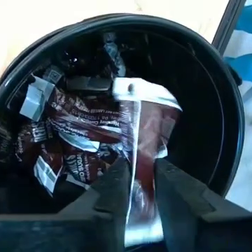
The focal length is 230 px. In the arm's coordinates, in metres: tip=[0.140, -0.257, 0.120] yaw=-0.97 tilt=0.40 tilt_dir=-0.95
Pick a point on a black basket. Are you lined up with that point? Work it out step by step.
Black basket: at (211, 99)
Going straight down, the gripper lands at: (81, 107)
Error right in the picture ≈ 0.058 m
Error up in the picture ≈ 0.024 m
Picture right, in the arm's axes = (cos(yaw), sin(yaw)) = (cos(-0.97), sin(-0.97)) = (0.565, -0.825)
Picture up, in the arm's axes = (-sin(yaw), cos(yaw)) = (0.825, 0.565)
Move = error right × picture right + error up × picture up = 0.058 × (0.565, -0.825) + 0.024 × (0.825, 0.565) = (0.053, -0.034) m
New position = tip + move = (0.140, -0.257) + (0.053, -0.034) = (0.193, -0.291) m
Length of the move = √(0.053² + (-0.034)²) = 0.063 m
Lined up (within 0.02 m)? 0.063 ≥ 0.02, so no
